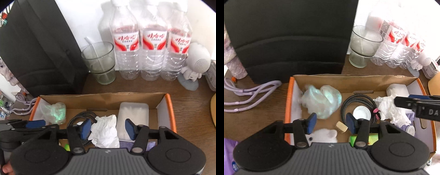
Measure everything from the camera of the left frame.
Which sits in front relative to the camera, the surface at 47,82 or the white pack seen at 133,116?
white pack seen at 133,116
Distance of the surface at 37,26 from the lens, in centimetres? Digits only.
11.6
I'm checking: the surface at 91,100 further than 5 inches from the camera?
Yes
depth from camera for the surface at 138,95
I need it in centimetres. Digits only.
19.0
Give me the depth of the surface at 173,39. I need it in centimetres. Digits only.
15.5
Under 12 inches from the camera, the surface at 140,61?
Yes
